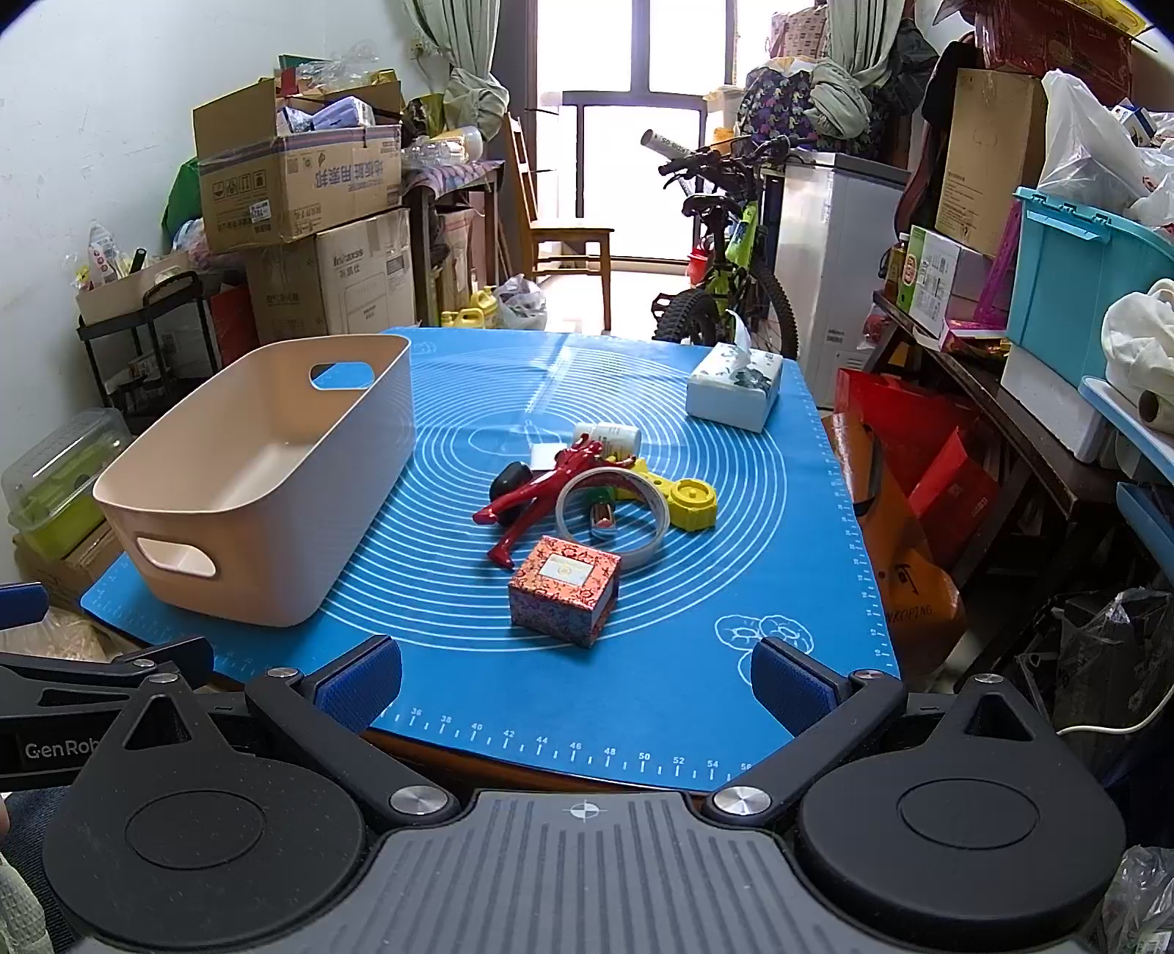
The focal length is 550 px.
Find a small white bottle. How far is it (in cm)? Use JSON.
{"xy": [613, 435], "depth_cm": 49.1}
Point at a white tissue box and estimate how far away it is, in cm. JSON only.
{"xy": [733, 387], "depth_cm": 55.1}
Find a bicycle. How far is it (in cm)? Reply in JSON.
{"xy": [733, 273], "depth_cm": 109.8}
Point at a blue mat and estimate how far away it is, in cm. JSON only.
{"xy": [470, 588], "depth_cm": 38.4}
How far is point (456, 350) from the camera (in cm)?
75.6
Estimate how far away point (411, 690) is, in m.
0.312
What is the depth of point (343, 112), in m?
0.879
